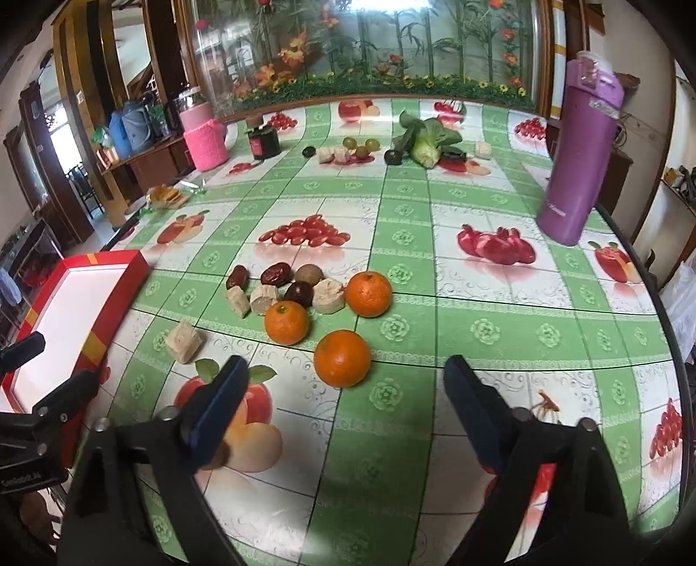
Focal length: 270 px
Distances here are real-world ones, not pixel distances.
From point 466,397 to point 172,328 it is 23.1 centimeters.
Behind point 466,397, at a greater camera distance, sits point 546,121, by 27.9 centimeters.
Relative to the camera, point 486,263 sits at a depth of 21.8 centimeters.
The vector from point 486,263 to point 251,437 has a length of 23.2 centimeters.
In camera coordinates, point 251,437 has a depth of 13.8 centimeters.
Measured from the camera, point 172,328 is 20.1 centimeters away.
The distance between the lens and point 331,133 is 50.0 centimeters.
